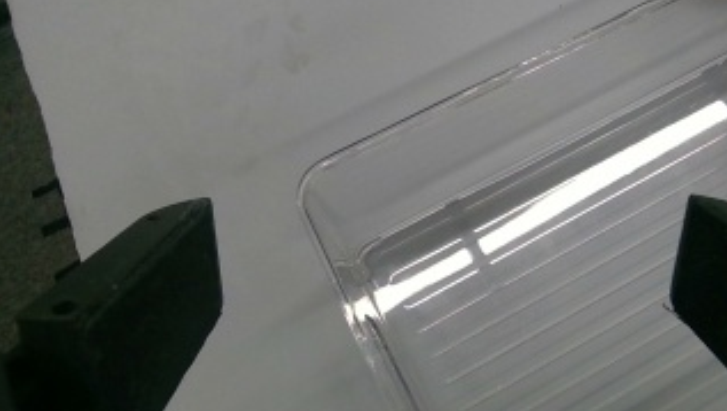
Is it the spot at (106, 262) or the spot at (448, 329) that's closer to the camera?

the spot at (106, 262)

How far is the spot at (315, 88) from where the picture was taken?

about 22.7cm

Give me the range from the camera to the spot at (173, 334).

about 8.0cm

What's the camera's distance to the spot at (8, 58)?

about 107.9cm

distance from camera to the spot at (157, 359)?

about 7.6cm

